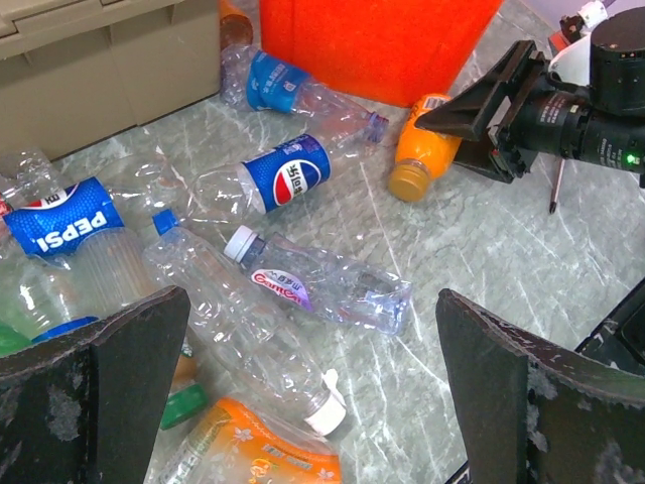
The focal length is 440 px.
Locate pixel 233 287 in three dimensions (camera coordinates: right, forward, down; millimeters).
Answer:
(-76, 370, 39)

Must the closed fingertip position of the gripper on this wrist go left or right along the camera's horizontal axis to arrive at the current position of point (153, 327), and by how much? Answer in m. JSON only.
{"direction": "left", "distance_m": 0.043}

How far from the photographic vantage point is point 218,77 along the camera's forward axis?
1.583 ft

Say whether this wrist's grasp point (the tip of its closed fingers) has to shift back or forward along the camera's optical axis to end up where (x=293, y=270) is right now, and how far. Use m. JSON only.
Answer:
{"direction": "forward", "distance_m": 0.251}

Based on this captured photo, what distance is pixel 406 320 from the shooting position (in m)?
0.425

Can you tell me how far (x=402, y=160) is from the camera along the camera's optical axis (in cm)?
45.6

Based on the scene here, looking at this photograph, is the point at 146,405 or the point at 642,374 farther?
the point at 642,374

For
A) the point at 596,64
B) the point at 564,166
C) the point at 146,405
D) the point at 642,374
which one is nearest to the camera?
the point at 146,405

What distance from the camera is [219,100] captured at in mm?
508

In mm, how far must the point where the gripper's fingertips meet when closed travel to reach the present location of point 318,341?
267

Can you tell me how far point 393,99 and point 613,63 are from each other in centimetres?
27.2

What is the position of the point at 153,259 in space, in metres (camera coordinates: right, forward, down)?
(-0.137, 0.355, 0.014)

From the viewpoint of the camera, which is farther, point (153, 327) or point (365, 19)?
point (365, 19)

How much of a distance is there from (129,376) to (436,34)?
0.448m

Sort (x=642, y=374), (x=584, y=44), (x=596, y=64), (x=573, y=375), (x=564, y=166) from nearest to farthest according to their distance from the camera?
(x=573, y=375), (x=596, y=64), (x=584, y=44), (x=642, y=374), (x=564, y=166)

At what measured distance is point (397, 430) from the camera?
0.380 metres

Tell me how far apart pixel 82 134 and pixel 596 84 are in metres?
0.456

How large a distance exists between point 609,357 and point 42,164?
571 millimetres

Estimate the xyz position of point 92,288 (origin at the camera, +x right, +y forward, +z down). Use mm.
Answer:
(-186, 352, 38)

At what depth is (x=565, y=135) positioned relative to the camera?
36.7cm

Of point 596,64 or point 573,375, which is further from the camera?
point 596,64

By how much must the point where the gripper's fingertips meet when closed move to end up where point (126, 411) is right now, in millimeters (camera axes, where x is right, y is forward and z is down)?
(-43, -44, 23)

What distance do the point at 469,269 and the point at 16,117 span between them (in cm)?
44.5

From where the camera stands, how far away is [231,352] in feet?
1.180

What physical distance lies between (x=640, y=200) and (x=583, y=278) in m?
0.157

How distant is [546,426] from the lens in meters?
0.074

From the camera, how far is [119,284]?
0.351 metres
